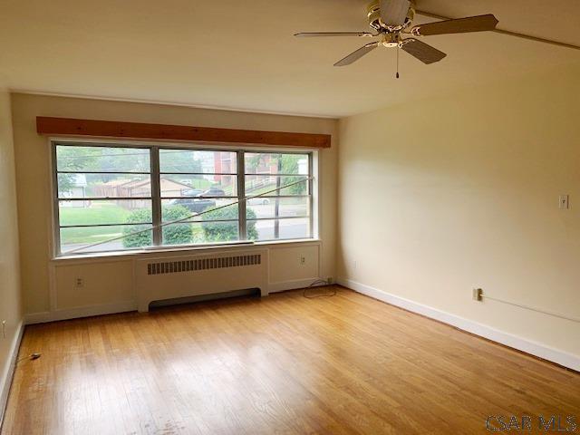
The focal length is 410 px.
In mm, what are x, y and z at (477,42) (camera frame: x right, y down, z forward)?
(1190, -1115, 2609)

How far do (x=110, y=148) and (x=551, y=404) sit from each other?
4600 mm

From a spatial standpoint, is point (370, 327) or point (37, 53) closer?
point (37, 53)

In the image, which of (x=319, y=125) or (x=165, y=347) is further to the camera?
(x=319, y=125)

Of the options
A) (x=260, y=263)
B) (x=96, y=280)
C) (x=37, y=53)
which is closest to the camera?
(x=37, y=53)

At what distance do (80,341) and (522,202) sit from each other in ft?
13.5

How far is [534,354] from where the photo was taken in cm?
343

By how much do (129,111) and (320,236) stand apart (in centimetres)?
291

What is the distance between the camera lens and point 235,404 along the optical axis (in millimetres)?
2674

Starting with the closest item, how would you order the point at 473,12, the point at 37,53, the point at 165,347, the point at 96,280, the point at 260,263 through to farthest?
1. the point at 473,12
2. the point at 37,53
3. the point at 165,347
4. the point at 96,280
5. the point at 260,263

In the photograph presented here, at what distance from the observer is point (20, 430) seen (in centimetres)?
240

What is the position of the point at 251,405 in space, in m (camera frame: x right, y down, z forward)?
(-0.25, 1.22, 2.66)

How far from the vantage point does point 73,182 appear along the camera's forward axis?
14.5 feet

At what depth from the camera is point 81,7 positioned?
2098 mm

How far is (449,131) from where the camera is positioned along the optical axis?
412cm

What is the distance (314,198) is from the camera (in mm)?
5758

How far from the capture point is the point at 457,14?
221 cm

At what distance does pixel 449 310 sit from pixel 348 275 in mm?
1709

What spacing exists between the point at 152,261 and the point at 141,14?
303 cm

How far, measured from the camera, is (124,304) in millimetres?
4598

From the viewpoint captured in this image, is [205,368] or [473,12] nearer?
[473,12]

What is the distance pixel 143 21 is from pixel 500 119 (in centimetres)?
301

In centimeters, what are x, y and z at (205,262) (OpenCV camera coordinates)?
(-102, 54, 493)
